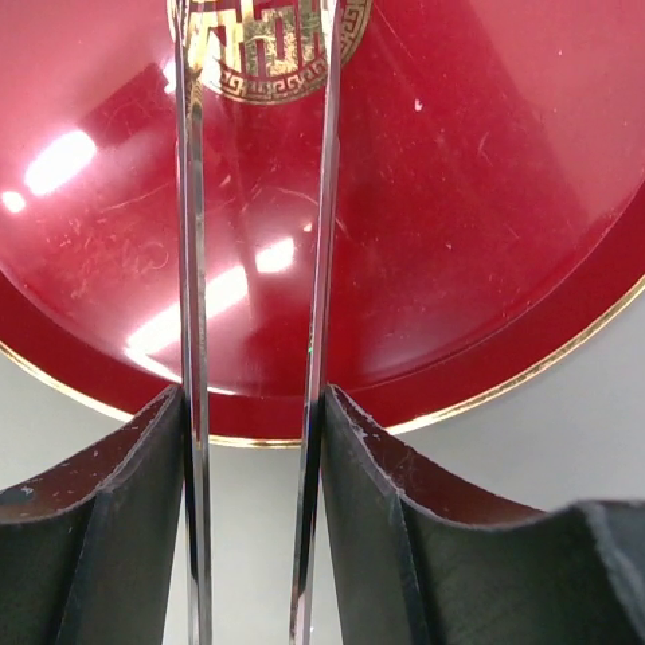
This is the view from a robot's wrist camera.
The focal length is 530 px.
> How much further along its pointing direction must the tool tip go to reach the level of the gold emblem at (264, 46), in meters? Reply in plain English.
The forward offset of the gold emblem at (264, 46) from the gripper's fingertips along the gripper's axis is 0.110 m.
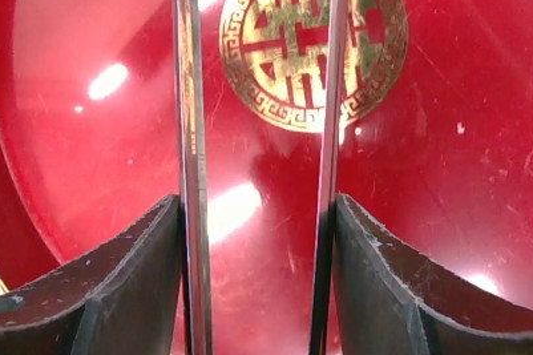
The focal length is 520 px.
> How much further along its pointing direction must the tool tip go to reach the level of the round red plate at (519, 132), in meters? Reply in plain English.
The forward offset of the round red plate at (519, 132) from the gripper's fingertips along the gripper's axis is 0.036 m.
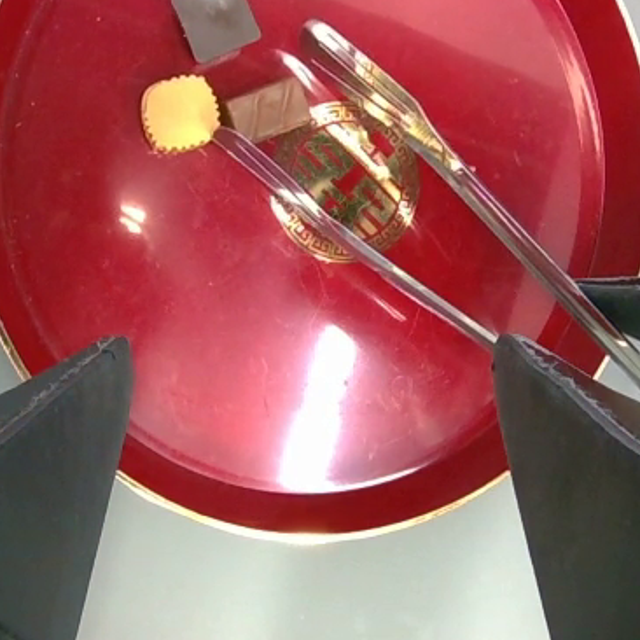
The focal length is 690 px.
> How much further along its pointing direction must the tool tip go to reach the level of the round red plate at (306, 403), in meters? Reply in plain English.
The forward offset of the round red plate at (306, 403) from the gripper's fingertips along the gripper's axis is 0.067 m.
